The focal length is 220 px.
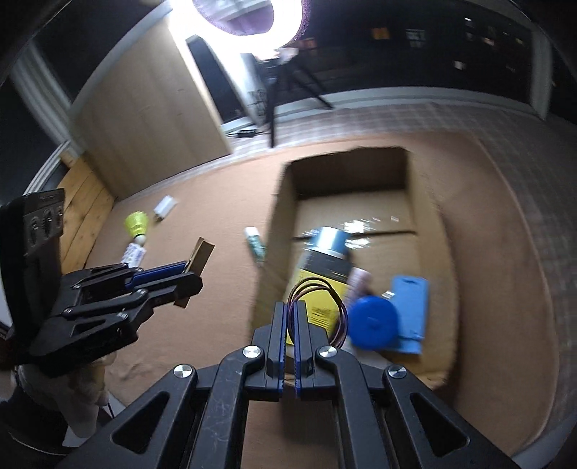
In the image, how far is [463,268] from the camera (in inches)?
7.74

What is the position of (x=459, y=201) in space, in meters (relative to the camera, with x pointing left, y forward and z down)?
(-0.234, 0.235, -0.067)

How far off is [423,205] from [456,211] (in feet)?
0.26

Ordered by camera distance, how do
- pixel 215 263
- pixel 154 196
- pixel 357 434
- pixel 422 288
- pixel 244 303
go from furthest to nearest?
pixel 154 196
pixel 215 263
pixel 244 303
pixel 422 288
pixel 357 434

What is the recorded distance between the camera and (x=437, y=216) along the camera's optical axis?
17.5 centimetres

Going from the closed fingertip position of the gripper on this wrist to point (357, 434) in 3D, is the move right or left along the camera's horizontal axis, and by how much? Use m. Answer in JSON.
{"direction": "right", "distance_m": 0.016}

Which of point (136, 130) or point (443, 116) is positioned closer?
point (443, 116)

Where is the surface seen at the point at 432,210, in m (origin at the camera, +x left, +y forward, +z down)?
(-0.142, 0.186, -0.040)

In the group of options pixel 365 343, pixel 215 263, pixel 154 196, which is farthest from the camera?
pixel 154 196

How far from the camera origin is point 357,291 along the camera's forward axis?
0.674ft

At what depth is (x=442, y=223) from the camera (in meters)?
0.17

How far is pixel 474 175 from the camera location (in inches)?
9.56

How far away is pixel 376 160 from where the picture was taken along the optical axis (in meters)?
0.26

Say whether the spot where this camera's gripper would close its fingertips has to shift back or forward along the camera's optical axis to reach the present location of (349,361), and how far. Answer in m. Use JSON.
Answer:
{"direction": "back", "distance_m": 0.057}

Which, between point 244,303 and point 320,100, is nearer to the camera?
point 244,303

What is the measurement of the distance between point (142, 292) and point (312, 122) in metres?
0.49

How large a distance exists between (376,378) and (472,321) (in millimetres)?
193

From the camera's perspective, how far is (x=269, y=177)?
0.38 metres

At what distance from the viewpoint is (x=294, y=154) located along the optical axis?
39.8cm

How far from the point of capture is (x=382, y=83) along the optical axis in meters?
0.41

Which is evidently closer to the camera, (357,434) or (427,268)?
(357,434)

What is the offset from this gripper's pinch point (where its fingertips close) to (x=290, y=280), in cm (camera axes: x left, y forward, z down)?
(0.0, 13.5, -0.1)

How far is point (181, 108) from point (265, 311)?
498 millimetres

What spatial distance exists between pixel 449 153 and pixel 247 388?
0.41 m

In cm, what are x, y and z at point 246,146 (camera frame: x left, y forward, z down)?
(10.3, 48.8, -25.1)

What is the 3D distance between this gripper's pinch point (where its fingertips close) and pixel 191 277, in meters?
0.08

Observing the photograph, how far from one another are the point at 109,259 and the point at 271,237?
56.0 cm
